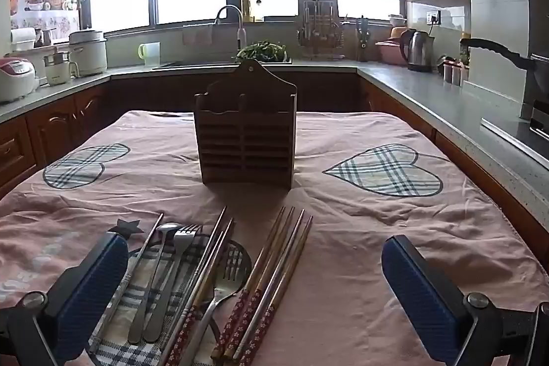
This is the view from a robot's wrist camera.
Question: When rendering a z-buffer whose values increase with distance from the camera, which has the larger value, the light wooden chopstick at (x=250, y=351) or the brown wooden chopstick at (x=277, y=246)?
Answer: the brown wooden chopstick

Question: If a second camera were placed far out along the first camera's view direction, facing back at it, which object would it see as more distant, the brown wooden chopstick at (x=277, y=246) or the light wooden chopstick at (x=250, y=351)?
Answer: the light wooden chopstick

